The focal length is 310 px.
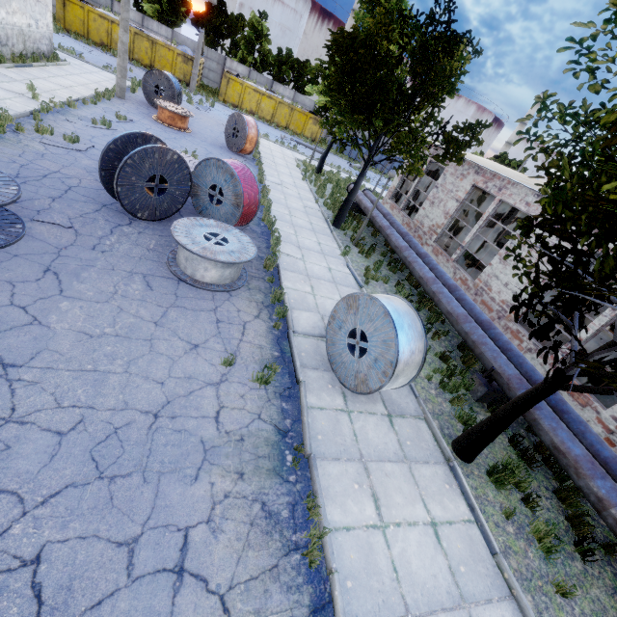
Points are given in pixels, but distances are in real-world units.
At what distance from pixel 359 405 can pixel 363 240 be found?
10424mm

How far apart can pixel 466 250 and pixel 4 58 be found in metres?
22.6

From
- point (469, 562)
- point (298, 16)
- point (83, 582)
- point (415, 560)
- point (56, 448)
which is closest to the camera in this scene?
point (83, 582)

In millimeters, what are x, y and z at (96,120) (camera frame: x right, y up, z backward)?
(-8810, 7807, -12844)

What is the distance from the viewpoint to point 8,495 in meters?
3.35

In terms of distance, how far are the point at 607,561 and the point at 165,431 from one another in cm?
852

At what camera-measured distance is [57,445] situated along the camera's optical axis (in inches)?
152

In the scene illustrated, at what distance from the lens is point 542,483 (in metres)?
6.87

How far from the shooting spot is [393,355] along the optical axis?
557cm

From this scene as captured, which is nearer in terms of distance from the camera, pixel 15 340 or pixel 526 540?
pixel 15 340

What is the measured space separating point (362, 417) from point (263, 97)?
3673 centimetres

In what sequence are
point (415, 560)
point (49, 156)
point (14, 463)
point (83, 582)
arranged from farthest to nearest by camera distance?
1. point (49, 156)
2. point (415, 560)
3. point (14, 463)
4. point (83, 582)

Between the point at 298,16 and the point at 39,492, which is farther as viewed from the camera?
the point at 298,16

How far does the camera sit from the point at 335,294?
9.84 metres

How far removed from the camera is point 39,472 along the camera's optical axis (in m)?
3.60

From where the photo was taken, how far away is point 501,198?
12.8m

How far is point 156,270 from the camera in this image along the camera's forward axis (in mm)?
7242

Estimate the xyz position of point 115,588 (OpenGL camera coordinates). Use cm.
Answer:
(-197, -285, -314)

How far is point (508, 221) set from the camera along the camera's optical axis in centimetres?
2398

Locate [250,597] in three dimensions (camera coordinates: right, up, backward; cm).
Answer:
(-66, -327, -349)

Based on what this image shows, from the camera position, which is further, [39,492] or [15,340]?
[15,340]

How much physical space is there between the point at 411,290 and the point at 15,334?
426 inches

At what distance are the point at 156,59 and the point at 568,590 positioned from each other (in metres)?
42.1
